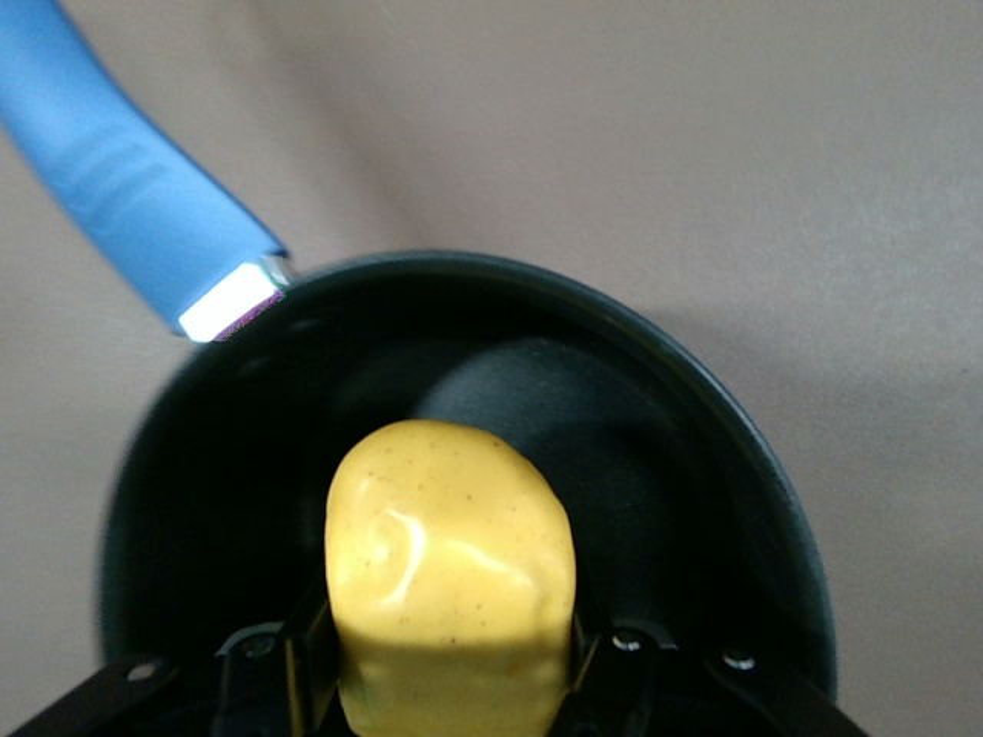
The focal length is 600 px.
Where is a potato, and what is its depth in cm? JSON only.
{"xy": [450, 578], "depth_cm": 11.8}
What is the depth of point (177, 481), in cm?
15.5
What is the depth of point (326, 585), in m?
0.139
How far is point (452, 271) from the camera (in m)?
0.119
